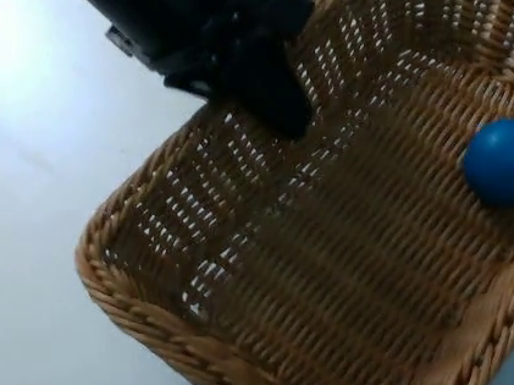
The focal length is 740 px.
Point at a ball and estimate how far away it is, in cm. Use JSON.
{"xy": [507, 159], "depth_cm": 41.1}
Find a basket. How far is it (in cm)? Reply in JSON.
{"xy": [176, 335], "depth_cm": 31.2}
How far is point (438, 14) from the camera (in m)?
0.480
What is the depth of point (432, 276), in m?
0.416
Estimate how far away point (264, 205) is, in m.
0.439
